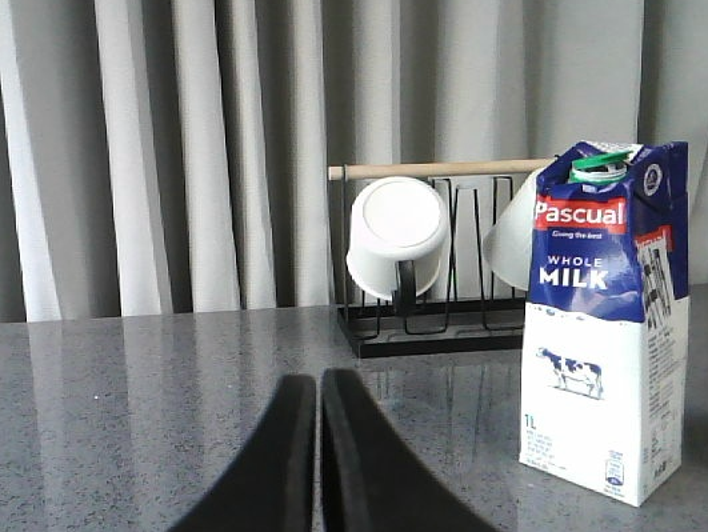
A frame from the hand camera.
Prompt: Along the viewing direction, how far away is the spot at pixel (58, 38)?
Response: I'd say 70cm.

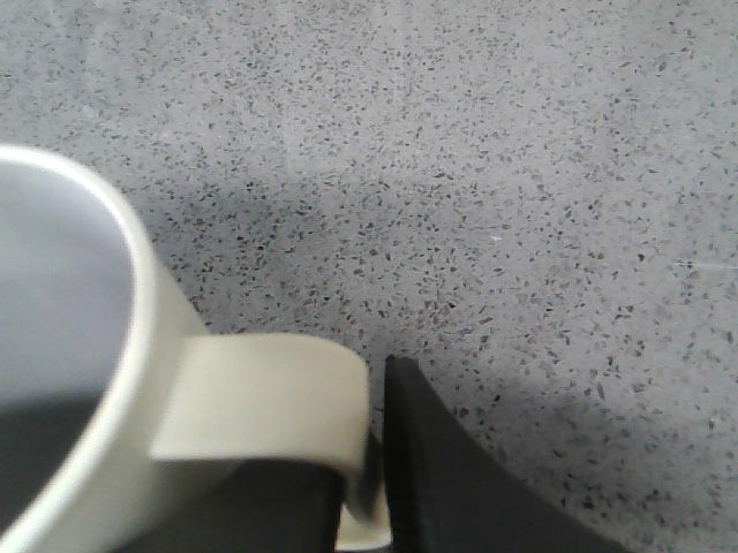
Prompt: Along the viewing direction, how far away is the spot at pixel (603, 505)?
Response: I'd say 15cm.

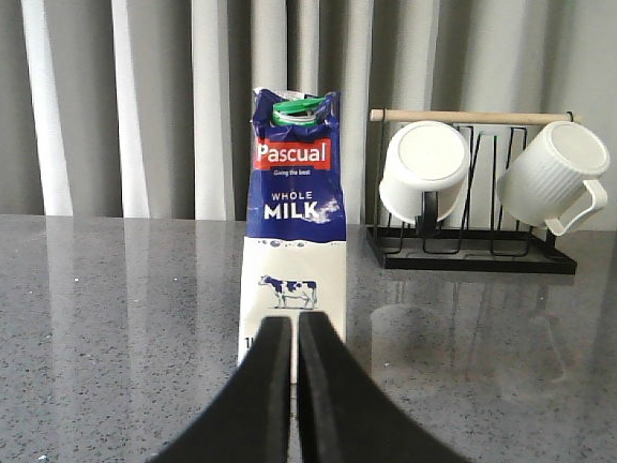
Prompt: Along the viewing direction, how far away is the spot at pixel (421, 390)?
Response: I'd say 38cm.

